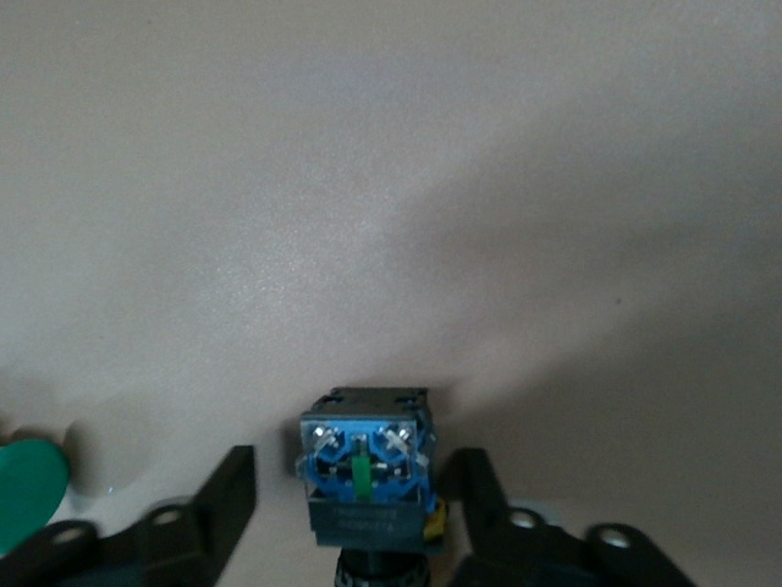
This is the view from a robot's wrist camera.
**Question:** With respect to the gripper, is the green cap located at (33, 467) located on the left or on the right?
**Answer:** Left

